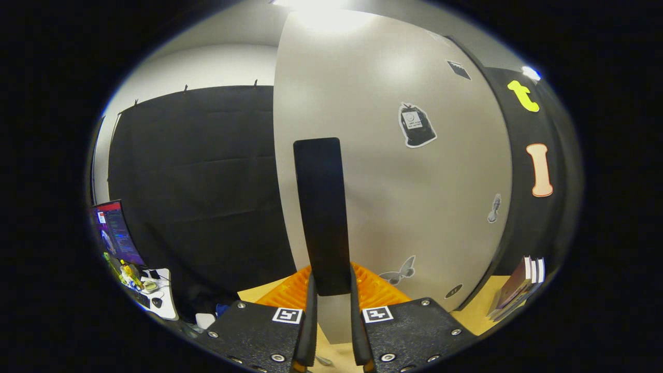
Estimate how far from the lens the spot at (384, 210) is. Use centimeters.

I'd estimate 12.8 cm.

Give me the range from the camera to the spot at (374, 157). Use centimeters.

Roughly 12.2 cm.

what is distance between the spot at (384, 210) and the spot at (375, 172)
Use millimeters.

approx 34 mm

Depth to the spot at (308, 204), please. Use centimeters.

The camera is 9.7 cm from the spot at (308, 204).

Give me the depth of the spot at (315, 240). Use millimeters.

It's roughly 101 mm from the lens.

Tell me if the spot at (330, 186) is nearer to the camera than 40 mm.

no

